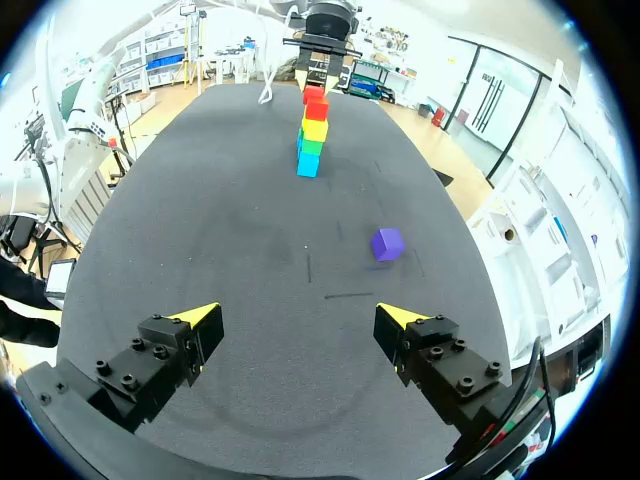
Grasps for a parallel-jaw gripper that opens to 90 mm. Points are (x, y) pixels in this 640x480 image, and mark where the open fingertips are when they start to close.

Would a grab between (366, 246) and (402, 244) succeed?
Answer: Yes

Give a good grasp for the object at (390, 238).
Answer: [[378, 225], [388, 271]]

